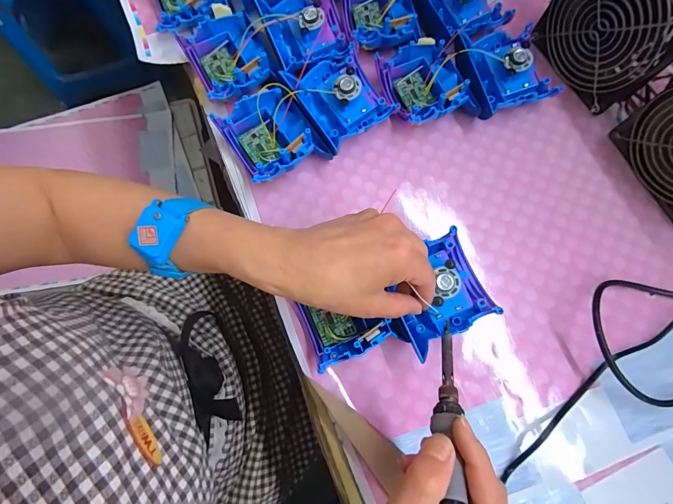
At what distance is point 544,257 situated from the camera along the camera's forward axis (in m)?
0.338

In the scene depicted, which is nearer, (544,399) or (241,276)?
(241,276)

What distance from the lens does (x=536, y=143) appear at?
37.0 centimetres

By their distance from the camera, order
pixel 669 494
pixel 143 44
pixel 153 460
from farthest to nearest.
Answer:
pixel 143 44, pixel 669 494, pixel 153 460

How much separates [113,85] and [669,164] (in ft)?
4.345

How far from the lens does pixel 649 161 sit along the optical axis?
0.341 meters

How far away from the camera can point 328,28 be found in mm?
360

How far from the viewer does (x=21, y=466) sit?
0.161 metres

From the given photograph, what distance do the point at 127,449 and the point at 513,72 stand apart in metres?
0.436

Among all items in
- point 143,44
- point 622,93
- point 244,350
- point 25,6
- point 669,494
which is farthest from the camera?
point 25,6

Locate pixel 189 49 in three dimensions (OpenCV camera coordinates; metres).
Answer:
(-0.148, -0.205, 0.357)

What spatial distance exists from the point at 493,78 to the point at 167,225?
1.089 ft

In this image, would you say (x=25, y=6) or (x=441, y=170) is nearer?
(x=441, y=170)

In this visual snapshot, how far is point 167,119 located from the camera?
878 mm

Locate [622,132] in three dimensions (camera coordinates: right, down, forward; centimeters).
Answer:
(29.0, -12.1, 35.9)

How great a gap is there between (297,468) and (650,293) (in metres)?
0.456

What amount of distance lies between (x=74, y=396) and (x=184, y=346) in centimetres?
19.6

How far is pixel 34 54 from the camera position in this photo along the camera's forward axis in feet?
3.172

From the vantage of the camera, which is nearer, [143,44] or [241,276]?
[241,276]

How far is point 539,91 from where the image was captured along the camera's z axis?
1.167 feet

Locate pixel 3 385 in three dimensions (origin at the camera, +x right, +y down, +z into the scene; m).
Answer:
(-0.158, 0.064, 0.168)

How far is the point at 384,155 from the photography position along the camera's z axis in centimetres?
36.2

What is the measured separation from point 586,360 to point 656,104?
238mm
